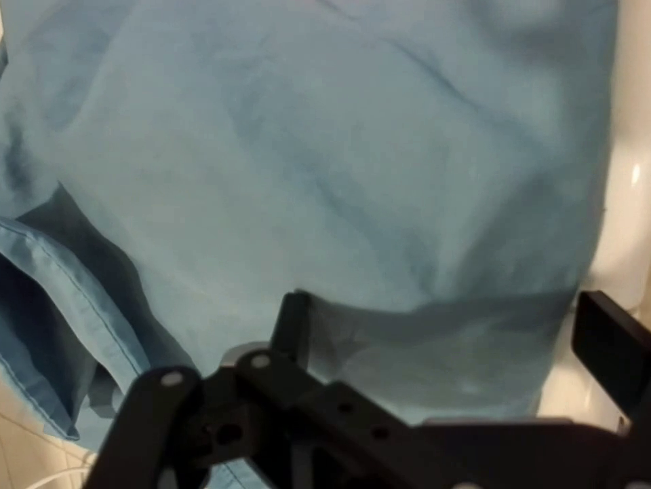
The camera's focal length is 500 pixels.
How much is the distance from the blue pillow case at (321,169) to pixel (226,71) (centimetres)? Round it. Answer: 4 cm
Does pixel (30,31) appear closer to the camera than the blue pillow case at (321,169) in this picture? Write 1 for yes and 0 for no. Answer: 0
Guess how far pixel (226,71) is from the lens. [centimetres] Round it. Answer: 15 cm
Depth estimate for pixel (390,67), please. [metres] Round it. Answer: 0.14 m
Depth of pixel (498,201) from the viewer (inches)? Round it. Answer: 5 in
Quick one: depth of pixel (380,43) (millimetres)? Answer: 143 mm
